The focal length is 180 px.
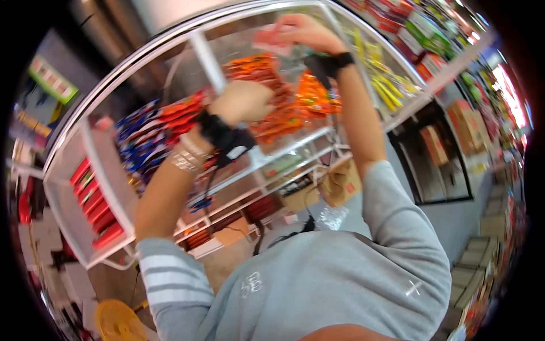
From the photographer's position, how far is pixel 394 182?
23.9 centimetres

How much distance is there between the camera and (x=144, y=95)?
340 millimetres

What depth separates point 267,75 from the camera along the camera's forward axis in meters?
0.354

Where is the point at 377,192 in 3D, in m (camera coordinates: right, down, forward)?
(0.172, 0.027, 0.246)

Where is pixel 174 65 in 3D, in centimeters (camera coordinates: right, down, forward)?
(-22.8, -26.0, 30.4)

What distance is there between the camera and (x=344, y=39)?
280 mm

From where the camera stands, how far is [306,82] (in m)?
0.405

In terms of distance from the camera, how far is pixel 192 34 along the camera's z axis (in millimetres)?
212

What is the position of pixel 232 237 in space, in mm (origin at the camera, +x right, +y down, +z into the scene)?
(-271, 436, 1159)

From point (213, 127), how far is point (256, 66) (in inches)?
8.97

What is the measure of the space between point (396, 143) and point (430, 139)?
43.0 cm

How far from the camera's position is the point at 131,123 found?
302 mm

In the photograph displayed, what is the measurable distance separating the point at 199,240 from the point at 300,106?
0.943 metres

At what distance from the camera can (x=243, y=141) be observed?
0.253m

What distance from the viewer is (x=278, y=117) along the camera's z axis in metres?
0.399
